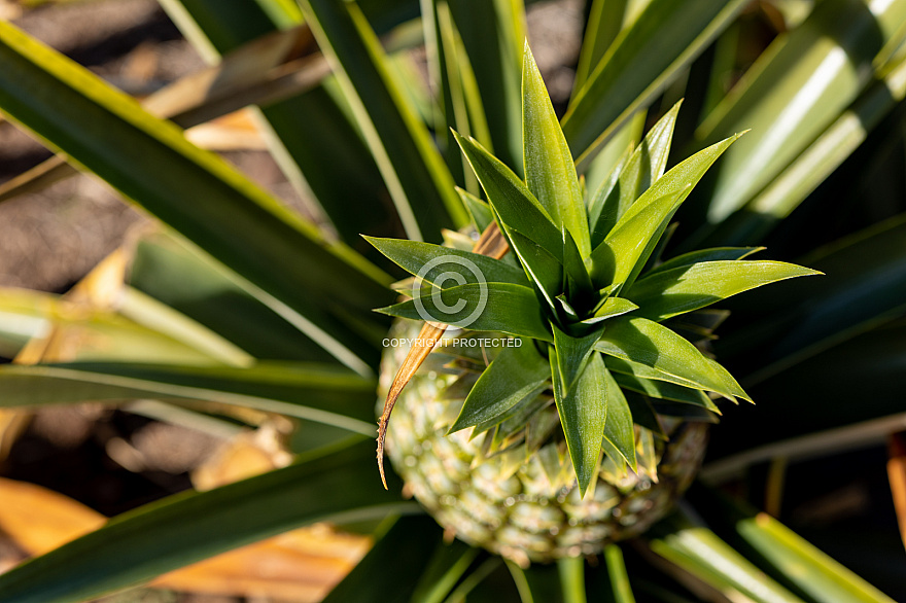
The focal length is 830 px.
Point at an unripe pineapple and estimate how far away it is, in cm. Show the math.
Location: (558, 347)
Endpoints: (500, 553), (673, 108)
Span in pixels = sqrt((673 - 500)**2 + (553 - 108)**2) = 477 px
Physical span ~ 16.2 cm
Depth = focal length * physical span / span in pixels = 830 * 16.2 / 477 = 28.2 cm
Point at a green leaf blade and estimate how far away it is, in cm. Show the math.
Location: (549, 156)
Endpoints: (526, 41), (584, 255)
Span in pixels = sqrt((584 - 526)**2 + (255 - 41)**2) = 222 px
Physical span ~ 7.2 cm
Depth = focal length * physical span / span in pixels = 830 * 7.2 / 222 = 26.9 cm
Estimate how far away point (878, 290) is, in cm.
35.0
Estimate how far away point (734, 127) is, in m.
0.361
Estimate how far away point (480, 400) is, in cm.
26.3
